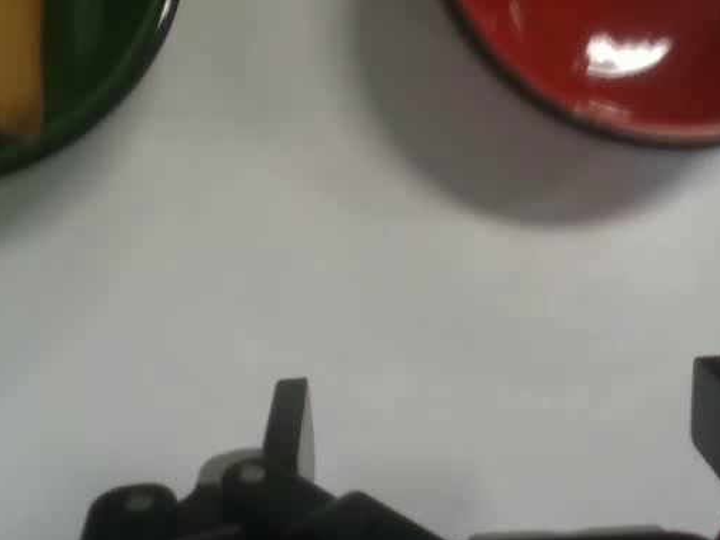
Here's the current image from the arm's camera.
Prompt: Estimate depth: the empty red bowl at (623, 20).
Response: 346 mm

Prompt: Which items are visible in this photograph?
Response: A red bowl, a dark green dish holding a yellow object, a white surface and parts of a black gripper are visible.

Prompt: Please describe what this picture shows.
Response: The picture shows a view from above of a white surface with a glossy red bowl at the upper right, a dark green dish containing a yellow item at the upper left, and the black parts of a gripper along the lower edge.

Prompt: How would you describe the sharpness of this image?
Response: Somewhat soft and blurry.

